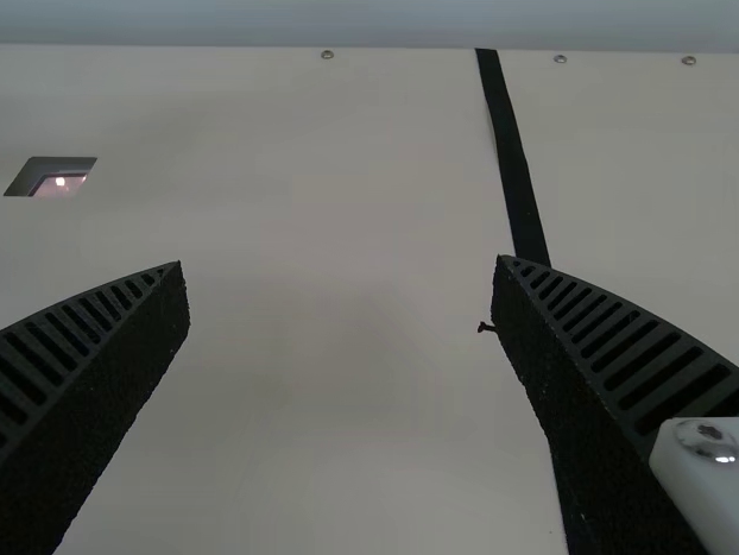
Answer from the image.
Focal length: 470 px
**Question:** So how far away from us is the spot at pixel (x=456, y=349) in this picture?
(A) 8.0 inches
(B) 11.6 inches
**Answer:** B

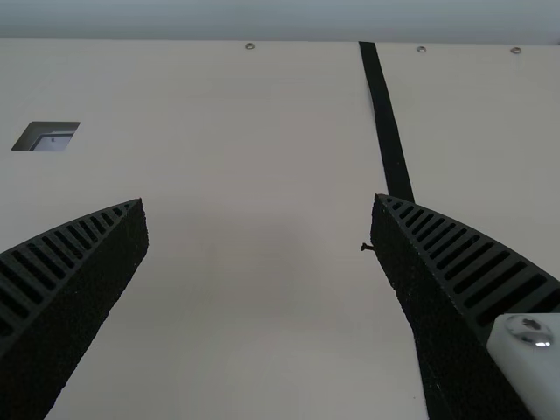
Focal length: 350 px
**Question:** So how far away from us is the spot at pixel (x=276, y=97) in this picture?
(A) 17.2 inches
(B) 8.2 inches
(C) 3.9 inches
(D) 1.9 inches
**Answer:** A

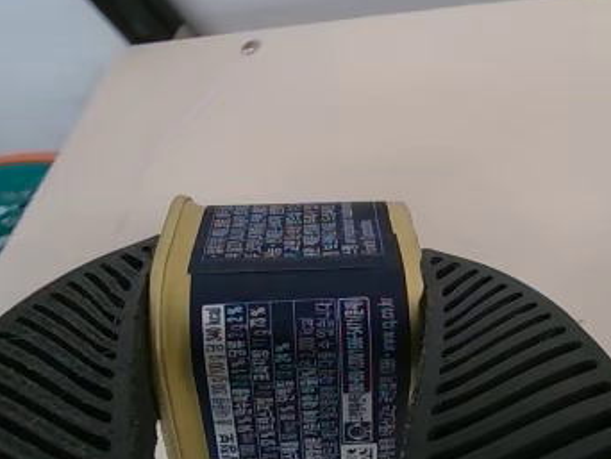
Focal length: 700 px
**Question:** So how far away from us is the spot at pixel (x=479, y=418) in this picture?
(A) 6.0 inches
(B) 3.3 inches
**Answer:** B

